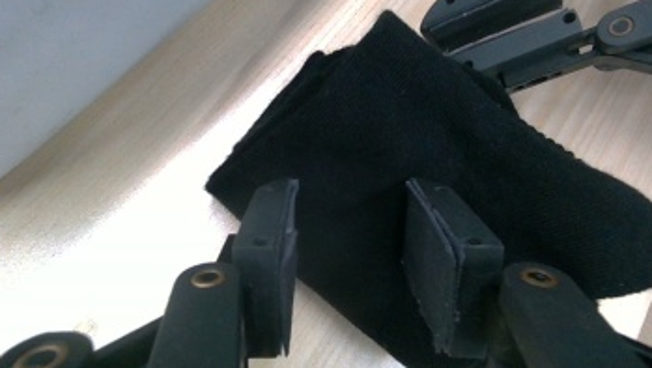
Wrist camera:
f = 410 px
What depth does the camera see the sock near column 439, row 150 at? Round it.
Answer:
Approximately 10 cm.
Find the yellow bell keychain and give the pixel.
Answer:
Yellow bell keychain not visible.
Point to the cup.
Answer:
Cup not found.
